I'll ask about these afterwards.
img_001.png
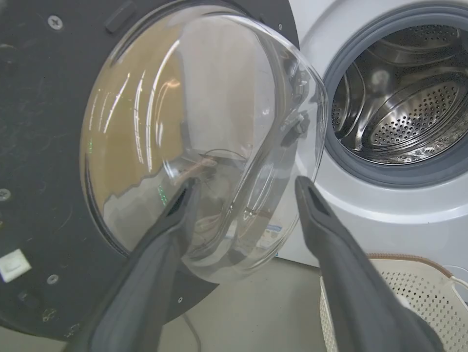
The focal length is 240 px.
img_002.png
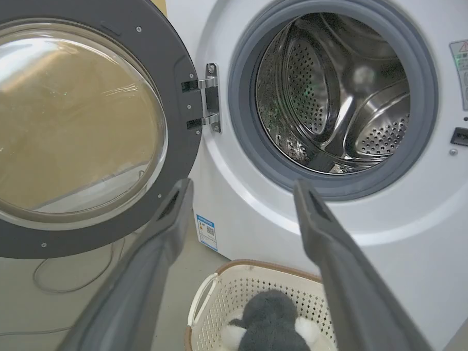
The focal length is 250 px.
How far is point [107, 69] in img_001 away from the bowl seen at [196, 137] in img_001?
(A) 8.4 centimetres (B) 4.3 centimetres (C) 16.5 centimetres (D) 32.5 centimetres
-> (A)
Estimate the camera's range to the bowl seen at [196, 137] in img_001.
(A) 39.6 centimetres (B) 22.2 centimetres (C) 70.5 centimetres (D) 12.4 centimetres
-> (B)
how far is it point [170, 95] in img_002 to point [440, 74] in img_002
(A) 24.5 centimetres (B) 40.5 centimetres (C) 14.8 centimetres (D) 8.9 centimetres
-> (B)
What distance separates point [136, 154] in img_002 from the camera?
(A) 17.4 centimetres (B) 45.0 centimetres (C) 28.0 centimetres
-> (B)
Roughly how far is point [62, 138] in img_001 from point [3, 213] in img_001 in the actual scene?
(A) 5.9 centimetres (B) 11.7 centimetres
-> (A)
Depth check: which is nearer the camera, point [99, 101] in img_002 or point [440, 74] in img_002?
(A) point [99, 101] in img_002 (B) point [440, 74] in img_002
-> (B)
